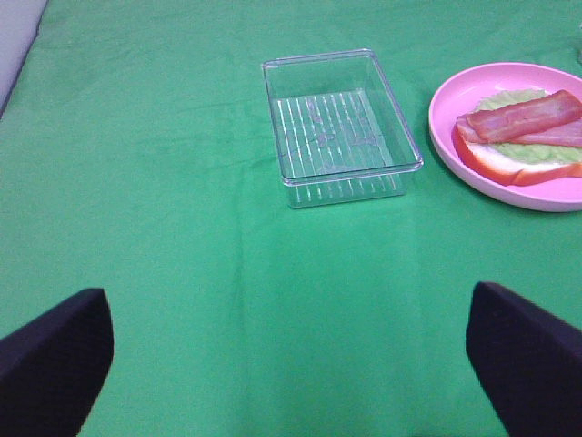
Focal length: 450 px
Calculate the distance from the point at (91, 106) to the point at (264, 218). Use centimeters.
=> around 27.7 centimetres
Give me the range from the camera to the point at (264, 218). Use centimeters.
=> around 44.0 centimetres
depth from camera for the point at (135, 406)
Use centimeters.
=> around 33.6 centimetres
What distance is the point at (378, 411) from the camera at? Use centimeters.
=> around 33.0 centimetres
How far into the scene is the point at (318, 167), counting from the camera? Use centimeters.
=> around 48.0 centimetres
